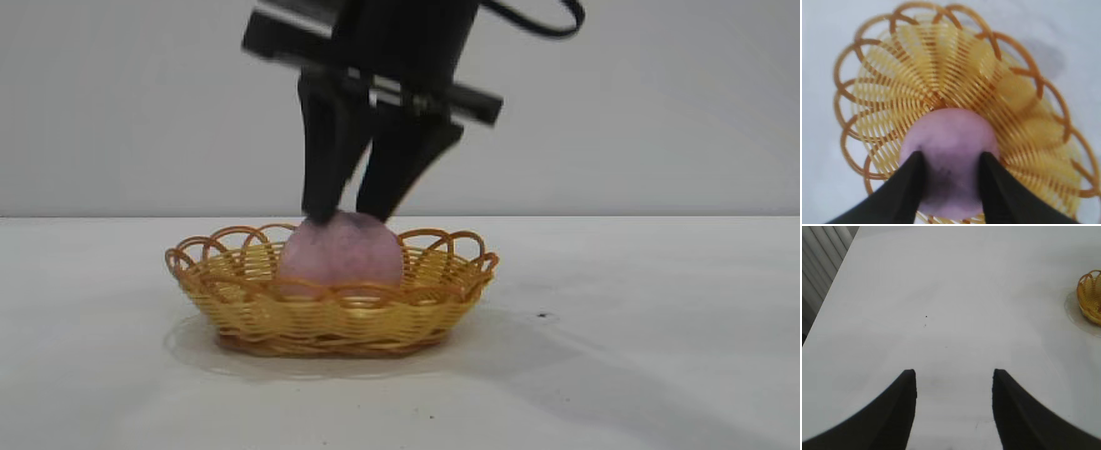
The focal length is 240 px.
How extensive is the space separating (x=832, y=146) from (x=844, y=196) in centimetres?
4.5

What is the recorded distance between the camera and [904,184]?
0.088m

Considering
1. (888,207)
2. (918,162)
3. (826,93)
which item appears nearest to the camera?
(888,207)

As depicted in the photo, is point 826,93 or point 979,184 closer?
point 979,184

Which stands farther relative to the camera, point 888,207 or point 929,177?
point 929,177

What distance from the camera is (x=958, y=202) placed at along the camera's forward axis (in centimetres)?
11.6

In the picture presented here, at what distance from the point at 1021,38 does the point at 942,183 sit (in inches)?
4.19

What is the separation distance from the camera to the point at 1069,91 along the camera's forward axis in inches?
6.26

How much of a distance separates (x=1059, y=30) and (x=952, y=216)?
0.129 meters

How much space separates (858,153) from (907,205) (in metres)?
0.128

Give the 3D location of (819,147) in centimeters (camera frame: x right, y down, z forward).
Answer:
(-11.6, 3.6, 21.2)

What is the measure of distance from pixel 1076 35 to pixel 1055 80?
0.030m

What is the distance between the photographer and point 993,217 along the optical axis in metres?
0.096

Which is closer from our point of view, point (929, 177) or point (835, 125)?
point (929, 177)

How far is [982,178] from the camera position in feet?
0.374

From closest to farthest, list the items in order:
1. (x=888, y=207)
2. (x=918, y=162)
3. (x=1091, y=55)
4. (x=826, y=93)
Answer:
1. (x=888, y=207)
2. (x=918, y=162)
3. (x=1091, y=55)
4. (x=826, y=93)

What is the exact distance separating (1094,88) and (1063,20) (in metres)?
0.048

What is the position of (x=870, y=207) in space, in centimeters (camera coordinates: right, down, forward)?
(-2.5, 3.0, 7.3)

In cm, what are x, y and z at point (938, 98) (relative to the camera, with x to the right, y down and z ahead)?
(-1.0, -0.5, 15.6)

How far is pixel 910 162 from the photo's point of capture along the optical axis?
0.345 feet

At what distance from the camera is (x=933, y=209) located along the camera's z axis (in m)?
0.117

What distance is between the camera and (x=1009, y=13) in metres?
0.160

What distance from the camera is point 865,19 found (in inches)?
7.14
